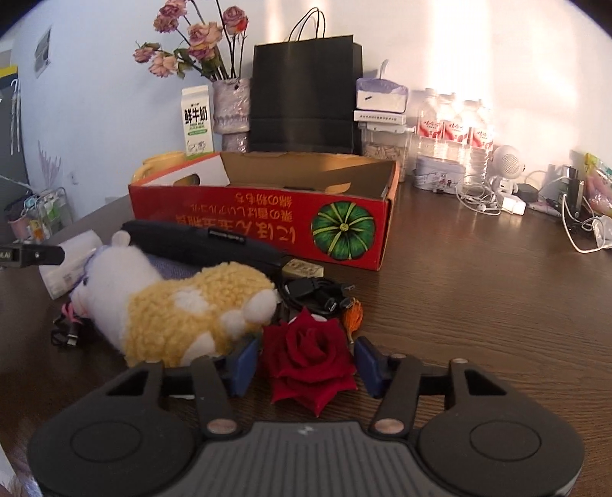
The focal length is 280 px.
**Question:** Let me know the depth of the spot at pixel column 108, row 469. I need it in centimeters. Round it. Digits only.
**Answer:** 3

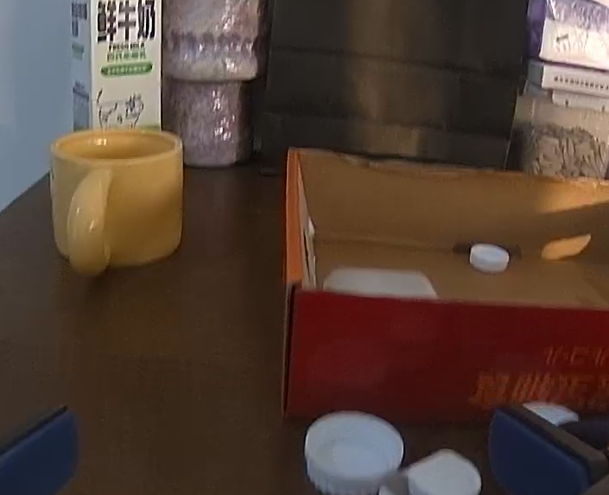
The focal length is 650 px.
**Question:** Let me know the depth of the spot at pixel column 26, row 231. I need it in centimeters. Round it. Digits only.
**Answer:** 48

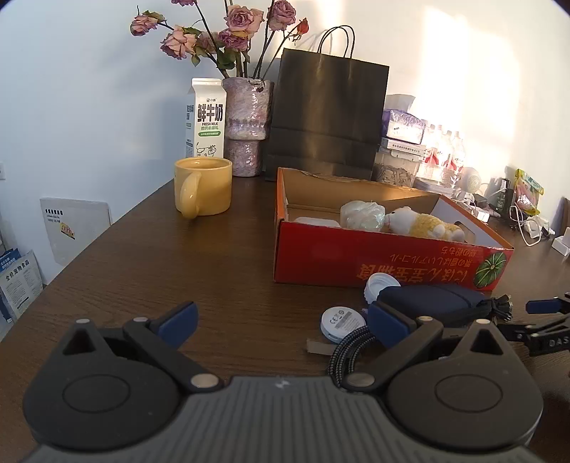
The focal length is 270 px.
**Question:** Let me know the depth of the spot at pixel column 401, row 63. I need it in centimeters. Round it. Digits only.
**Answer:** 57

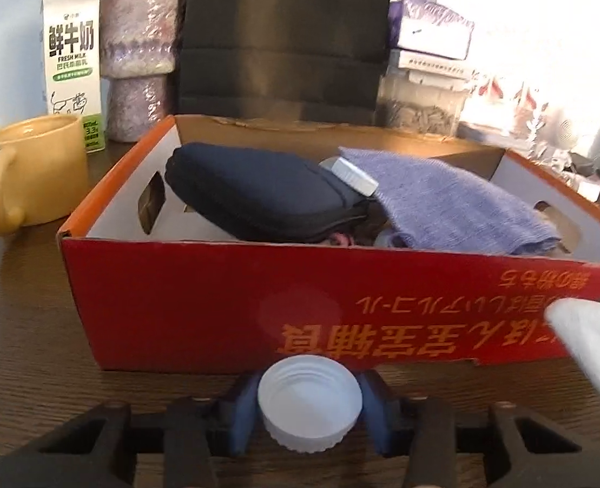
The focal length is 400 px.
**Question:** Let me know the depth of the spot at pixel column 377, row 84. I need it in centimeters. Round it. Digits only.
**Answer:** 49

